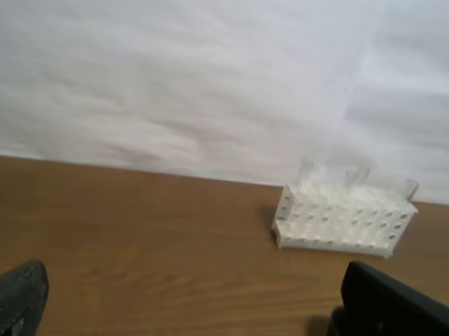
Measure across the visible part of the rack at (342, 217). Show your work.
Real size ≈ 19.0 cm
Edges: (279, 203), (414, 215)
Size in pixels = √((414 - 279)² + (215 - 203)²) = 136 px
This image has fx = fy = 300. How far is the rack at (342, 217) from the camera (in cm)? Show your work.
Distance from the camera = focal length · real size / size in pixels = 300 · 19.0 / 136 = 41.9 cm
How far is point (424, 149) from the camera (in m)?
0.593
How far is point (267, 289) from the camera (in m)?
0.380
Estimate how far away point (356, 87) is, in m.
0.540
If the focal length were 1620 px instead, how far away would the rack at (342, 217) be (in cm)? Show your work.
Distance from the camera = focal length · real size / size in pixels = 1620 · 19.0 / 136 = 226.3 cm
